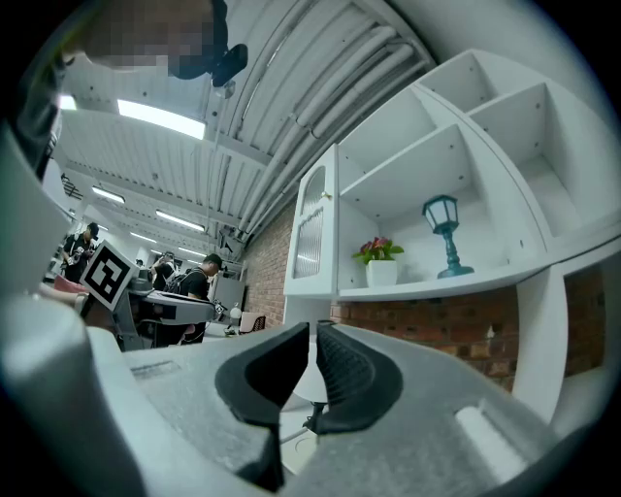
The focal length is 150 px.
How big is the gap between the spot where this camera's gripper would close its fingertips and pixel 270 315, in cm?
152.1

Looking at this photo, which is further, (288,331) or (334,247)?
(334,247)

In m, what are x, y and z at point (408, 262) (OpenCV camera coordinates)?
(0.333, 0.054, 0.449)

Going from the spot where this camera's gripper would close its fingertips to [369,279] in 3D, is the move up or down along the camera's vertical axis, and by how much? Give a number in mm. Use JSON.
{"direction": "down", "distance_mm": 27}

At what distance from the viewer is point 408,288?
0.223m

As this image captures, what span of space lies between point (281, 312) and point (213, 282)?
1703 millimetres

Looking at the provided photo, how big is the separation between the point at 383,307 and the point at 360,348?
22.77 inches

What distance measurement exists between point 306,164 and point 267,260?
1310 millimetres

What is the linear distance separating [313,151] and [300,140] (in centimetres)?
28.9

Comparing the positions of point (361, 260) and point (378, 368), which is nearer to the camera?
point (378, 368)

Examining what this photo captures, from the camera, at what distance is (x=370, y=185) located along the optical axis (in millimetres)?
417

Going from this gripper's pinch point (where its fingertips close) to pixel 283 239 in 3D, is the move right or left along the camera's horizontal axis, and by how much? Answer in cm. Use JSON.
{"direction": "left", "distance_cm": 32.0}

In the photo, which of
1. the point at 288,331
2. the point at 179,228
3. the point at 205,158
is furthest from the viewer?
the point at 179,228

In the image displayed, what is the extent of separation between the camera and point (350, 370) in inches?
2.48

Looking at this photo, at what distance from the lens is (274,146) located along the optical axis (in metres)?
1.580

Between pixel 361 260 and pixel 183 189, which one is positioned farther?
pixel 183 189

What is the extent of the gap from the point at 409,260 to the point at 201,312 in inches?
22.32

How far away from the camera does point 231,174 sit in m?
2.008

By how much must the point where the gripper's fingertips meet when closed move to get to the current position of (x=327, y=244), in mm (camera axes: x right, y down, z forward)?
(52, -61, 318)

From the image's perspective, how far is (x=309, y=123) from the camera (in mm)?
1029

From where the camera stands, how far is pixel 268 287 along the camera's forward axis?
1.648 metres

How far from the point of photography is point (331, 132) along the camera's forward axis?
1086 millimetres

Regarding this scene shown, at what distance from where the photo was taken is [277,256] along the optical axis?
1696 millimetres

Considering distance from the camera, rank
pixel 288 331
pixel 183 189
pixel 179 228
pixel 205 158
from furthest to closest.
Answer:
pixel 179 228 → pixel 183 189 → pixel 205 158 → pixel 288 331

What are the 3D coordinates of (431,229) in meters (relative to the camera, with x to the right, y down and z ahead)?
(0.400, -0.058, 0.411)

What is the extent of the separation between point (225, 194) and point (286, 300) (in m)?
2.719

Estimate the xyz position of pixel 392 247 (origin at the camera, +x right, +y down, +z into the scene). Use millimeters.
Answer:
(207, 0, 349)
